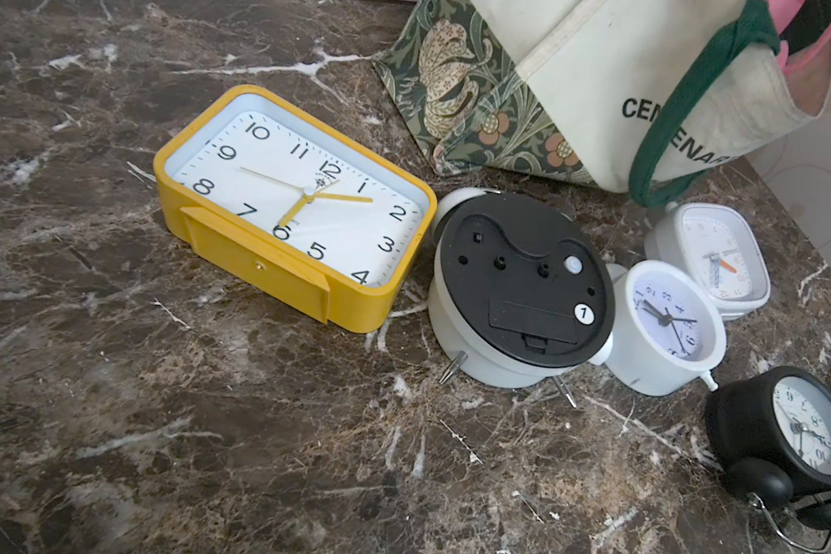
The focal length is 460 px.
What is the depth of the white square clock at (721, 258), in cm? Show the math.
True size ≈ 10.8 cm
Opposite edges: (667, 213), (769, 298)
Size in pixels = √((769 − 667)² + (298 − 213)²) = 133 px
Depth = focal length × true size / size in pixels = 460 × 10.8 / 133 = 37.4 cm
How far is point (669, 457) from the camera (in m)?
0.32
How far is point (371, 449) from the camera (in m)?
0.25
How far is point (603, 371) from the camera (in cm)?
33.5
